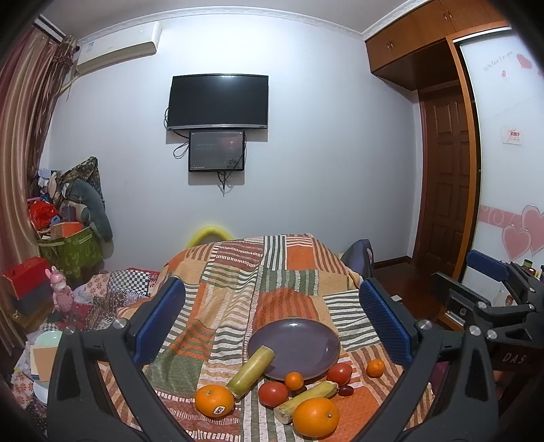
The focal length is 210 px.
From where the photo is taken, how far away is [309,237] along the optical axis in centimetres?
99.9

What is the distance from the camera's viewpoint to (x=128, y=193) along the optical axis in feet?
4.313

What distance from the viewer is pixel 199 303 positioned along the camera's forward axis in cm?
54.1

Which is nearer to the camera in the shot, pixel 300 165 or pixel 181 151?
pixel 181 151

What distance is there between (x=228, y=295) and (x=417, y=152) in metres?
2.358

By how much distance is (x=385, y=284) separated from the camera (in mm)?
1698

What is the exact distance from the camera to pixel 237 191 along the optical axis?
1516 mm

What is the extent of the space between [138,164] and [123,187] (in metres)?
0.220

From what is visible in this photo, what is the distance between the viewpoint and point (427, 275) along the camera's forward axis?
1.742 meters

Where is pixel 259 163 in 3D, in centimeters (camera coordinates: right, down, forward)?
(-9.9, -41.3, 150.9)

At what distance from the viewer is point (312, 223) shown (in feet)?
5.600

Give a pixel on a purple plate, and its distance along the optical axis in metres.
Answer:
(306,336), 0.421 metres

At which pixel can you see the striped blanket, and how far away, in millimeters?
(285, 275), 701 millimeters

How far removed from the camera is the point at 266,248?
87.2 centimetres

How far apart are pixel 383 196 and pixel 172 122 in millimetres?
1935

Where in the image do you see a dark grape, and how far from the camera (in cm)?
[346, 390], 24.8 cm

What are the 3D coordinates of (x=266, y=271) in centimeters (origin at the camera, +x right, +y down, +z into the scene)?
(-2.2, 18.3, 71.4)

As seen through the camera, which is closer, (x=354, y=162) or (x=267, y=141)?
(x=267, y=141)

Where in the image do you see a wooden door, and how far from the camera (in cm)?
(445,183), 152.2 cm

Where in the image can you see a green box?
[71, 251]

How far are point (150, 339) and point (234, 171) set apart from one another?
148.4 centimetres
